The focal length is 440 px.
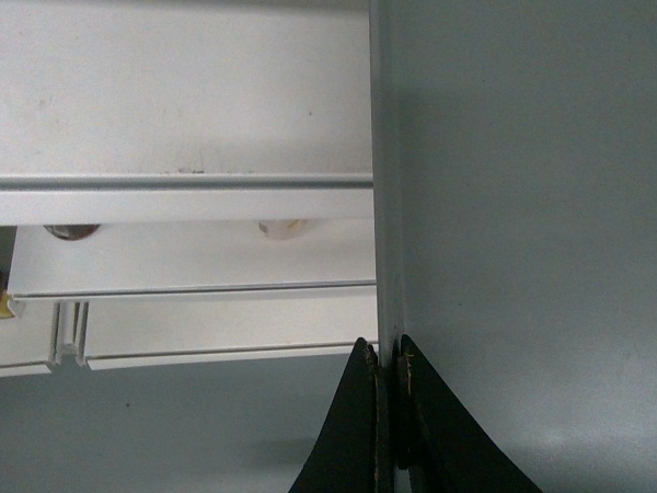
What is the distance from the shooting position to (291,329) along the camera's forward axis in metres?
0.778

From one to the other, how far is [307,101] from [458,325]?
224 mm

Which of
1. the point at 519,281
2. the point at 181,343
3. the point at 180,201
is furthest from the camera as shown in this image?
the point at 181,343

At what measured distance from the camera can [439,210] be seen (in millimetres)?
113

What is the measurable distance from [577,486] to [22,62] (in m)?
0.358

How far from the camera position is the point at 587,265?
0.114 meters

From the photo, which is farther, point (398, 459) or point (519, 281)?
point (519, 281)

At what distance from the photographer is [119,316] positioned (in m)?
0.762

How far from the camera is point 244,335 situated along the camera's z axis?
76.9 cm

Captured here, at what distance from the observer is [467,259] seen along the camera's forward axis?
11.0 centimetres

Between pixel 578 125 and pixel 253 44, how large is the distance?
0.243 metres

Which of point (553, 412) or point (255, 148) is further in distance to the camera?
point (255, 148)

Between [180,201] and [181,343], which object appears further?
[181,343]

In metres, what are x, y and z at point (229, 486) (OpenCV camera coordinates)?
(-0.186, 0.453, 0.827)

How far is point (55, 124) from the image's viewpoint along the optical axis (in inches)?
10.82

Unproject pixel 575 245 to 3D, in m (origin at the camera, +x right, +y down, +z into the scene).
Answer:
(0.065, 0.000, 0.115)

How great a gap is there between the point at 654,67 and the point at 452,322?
0.325 feet

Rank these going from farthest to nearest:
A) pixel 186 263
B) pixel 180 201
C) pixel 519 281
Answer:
pixel 186 263, pixel 180 201, pixel 519 281

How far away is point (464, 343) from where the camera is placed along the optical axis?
4.14 inches

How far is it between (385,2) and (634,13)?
0.076 meters

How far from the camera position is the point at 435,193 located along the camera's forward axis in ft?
0.374

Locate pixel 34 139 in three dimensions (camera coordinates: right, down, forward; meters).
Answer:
(-0.176, -0.064, 0.270)
